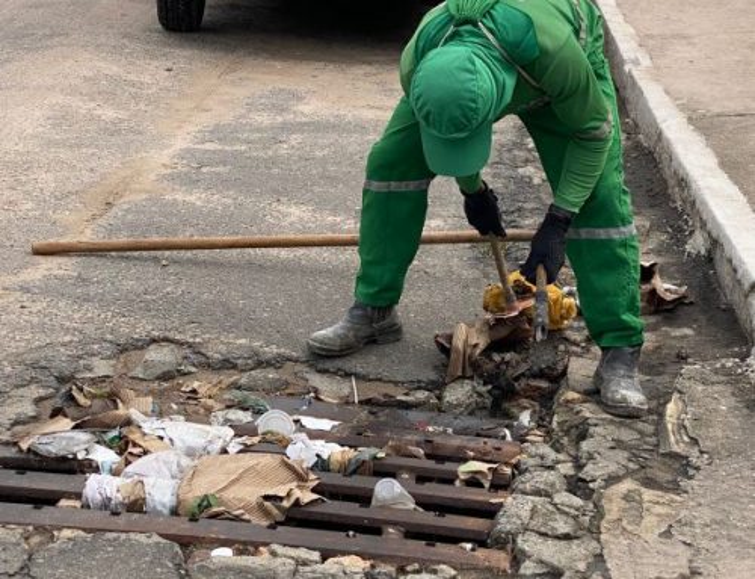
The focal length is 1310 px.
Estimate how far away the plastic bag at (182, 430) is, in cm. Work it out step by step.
Endpoints: (130, 417), (234, 435)
Physical size ~ 29.0 cm
Apparent size = sqrt((234 - 130)**2 + (435 - 417)**2) = 106 px
Distance = focal length * physical size / apparent size = 1310 * 29.0 / 106 = 358.4 cm
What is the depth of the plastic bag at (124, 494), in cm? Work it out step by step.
Endpoints: (81, 492), (177, 498)
Physical size ~ 23.8 cm
Apparent size = sqrt((177 - 81)**2 + (498 - 492)**2) = 96 px
Distance = focal length * physical size / apparent size = 1310 * 23.8 / 96 = 324.8 cm
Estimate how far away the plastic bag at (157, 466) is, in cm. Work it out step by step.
Endpoints: (126, 466), (190, 468)
Physical size ~ 16.6 cm
Apparent size = sqrt((190 - 126)**2 + (468 - 466)**2) = 64 px
Distance = focal length * physical size / apparent size = 1310 * 16.6 / 64 = 339.8 cm
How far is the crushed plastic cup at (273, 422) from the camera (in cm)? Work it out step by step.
Endpoints: (255, 422), (296, 426)
Physical size ~ 11.6 cm
Apparent size = sqrt((296 - 255)**2 + (426 - 422)**2) = 41 px
Distance = focal length * physical size / apparent size = 1310 * 11.6 / 41 = 370.6 cm
